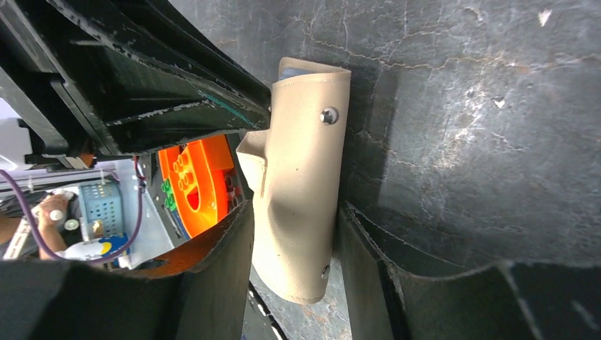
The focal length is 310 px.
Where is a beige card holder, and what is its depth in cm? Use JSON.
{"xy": [290, 154], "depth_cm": 13.1}
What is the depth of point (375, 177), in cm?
13.5
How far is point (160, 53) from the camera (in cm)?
12.7
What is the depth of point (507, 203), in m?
0.10
